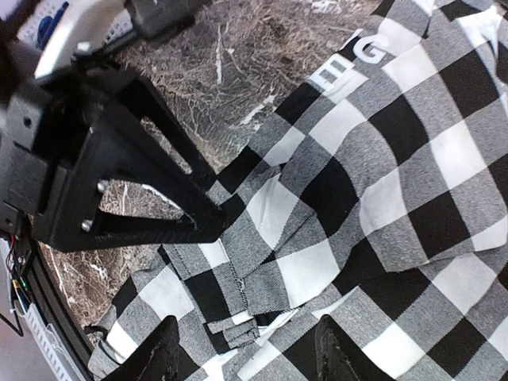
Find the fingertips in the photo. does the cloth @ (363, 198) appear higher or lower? Higher
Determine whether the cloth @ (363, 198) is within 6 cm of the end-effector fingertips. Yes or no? No
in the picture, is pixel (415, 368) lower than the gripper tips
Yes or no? Yes
